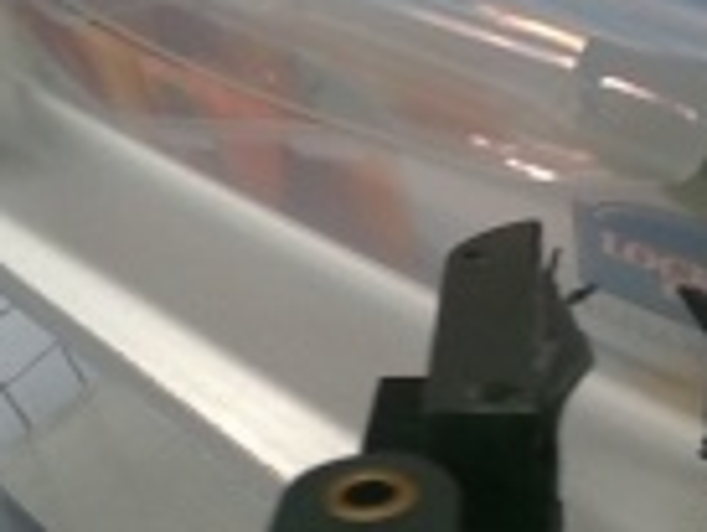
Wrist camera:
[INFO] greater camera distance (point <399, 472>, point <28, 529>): point <28, 529>
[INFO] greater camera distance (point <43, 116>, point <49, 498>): point <49, 498>
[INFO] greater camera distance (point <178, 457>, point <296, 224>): point <178, 457>
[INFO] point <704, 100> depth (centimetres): 9
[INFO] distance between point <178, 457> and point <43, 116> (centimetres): 19
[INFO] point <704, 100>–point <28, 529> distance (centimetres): 36
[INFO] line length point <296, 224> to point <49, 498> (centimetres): 24
